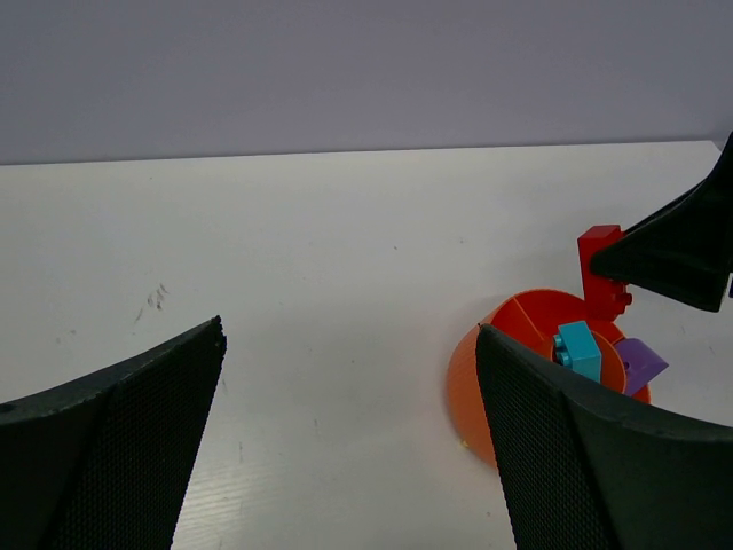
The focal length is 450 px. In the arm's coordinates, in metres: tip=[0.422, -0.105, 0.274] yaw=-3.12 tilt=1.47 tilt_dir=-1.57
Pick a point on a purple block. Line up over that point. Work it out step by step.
Purple block: pixel (643, 363)
Going straight down, the gripper lands at: (298, 472)
Error right in the image ≈ 0.252 m
Error up in the image ≈ 0.069 m
Image right, in the arm's axes = (cos(yaw), sin(yaw)) = (cos(-3.12), sin(-3.12)) = (-1.000, -0.022)
Image up, in the arm's axes = (-sin(yaw), cos(yaw)) = (0.022, -1.000)
Move = error right * image right + error up * image up = 0.252 * (-1.000, -0.022) + 0.069 * (0.022, -1.000) = (-0.250, -0.075) m
New position = tip + move = (0.422, -0.105) + (-0.250, -0.075) = (0.172, -0.180) m
Distance to move = sqrt((-0.250)^2 + (-0.075)^2) = 0.261 m
Already lined up (within 0.02 m)? 0.261 >= 0.02, so no
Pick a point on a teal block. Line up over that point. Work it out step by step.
Teal block: pixel (576, 348)
Going straight down, the gripper lands at: (298, 472)
Error right in the image ≈ 0.173 m
Error up in the image ≈ 0.061 m
Image right, in the arm's axes = (cos(yaw), sin(yaw)) = (cos(-3.12), sin(-3.12)) = (-1.000, -0.022)
Image up, in the arm's axes = (-sin(yaw), cos(yaw)) = (0.022, -1.000)
Move = error right * image right + error up * image up = 0.173 * (-1.000, -0.022) + 0.061 * (0.022, -1.000) = (-0.172, -0.065) m
New position = tip + move = (0.422, -0.105) + (-0.172, -0.065) = (0.250, -0.170) m
Distance to move = sqrt((-0.172)^2 + (-0.065)^2) = 0.184 m
Already lined up (within 0.02 m)? 0.184 >= 0.02, so no
